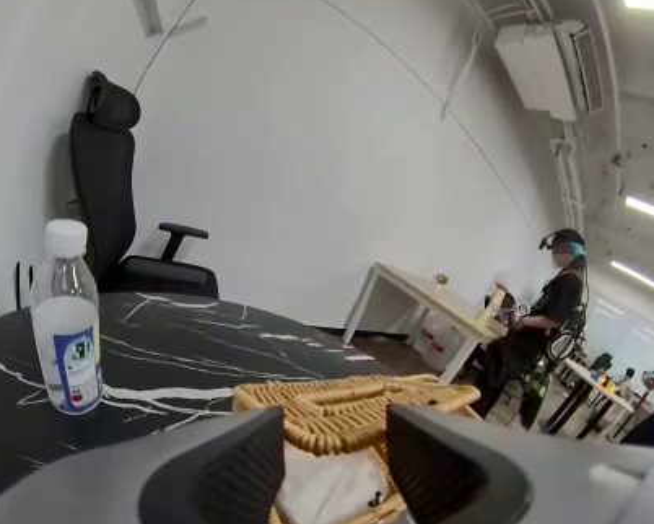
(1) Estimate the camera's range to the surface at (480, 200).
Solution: 2.21m
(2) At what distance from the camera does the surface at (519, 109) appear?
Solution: 2.03m
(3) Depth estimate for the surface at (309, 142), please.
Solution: 1.34m
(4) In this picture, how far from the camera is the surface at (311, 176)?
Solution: 1.42m
